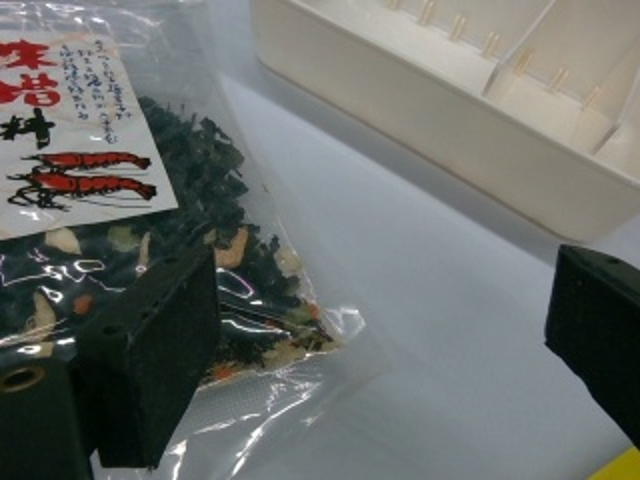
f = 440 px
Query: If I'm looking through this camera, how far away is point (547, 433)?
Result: about 0.149 metres
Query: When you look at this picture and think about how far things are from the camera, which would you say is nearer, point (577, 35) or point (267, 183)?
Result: point (267, 183)
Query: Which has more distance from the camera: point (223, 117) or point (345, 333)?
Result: point (223, 117)
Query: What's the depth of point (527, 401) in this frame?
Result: about 0.156 metres
